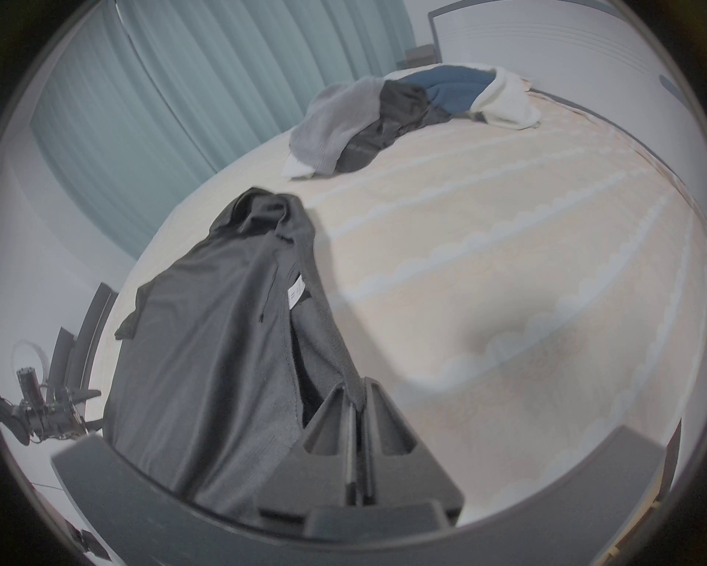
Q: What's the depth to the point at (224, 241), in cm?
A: 23.5 cm
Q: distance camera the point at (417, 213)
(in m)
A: 0.165 m
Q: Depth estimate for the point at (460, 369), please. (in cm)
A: 9.1 cm
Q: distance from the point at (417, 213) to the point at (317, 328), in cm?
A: 13.1 cm
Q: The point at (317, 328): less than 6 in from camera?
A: Yes
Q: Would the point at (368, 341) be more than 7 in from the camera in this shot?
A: No
